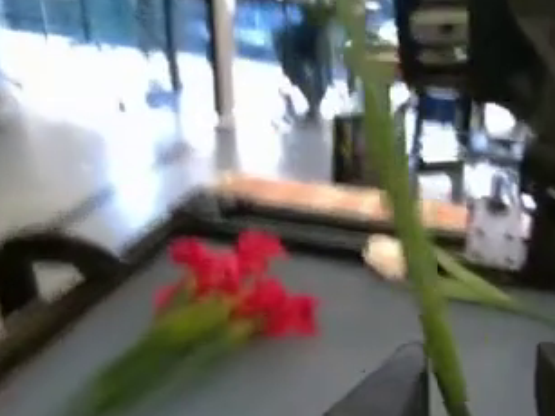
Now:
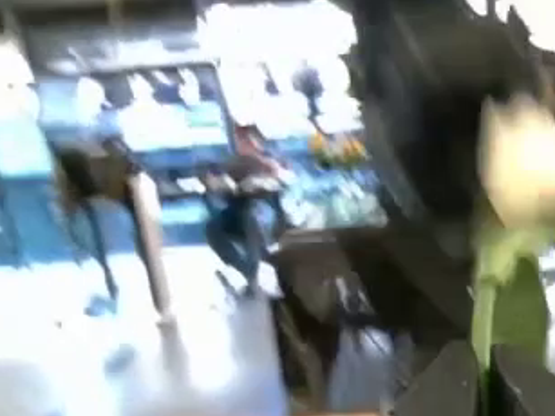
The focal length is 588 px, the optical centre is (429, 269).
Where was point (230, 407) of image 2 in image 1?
hidden
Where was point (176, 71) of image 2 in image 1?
out of view
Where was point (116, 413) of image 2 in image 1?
[167, 200]
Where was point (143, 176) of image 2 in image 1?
out of view
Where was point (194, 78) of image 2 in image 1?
out of view
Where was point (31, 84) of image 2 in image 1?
out of view
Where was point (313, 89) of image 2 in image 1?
out of view
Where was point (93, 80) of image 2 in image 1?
out of view
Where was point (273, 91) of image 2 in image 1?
out of view
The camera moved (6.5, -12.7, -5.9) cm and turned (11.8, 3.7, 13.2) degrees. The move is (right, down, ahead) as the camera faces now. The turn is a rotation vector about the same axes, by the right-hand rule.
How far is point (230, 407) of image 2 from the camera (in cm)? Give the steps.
Same point in image 1: hidden, so can't triangulate
Estimated depth ~ 258.4 cm
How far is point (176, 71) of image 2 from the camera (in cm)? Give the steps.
Same point in image 1: out of view, so can't triangulate
Estimated depth ~ 374.5 cm
